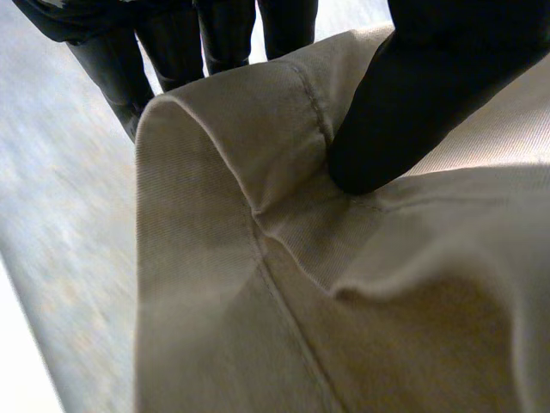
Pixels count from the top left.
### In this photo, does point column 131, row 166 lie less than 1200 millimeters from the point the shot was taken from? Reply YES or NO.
YES

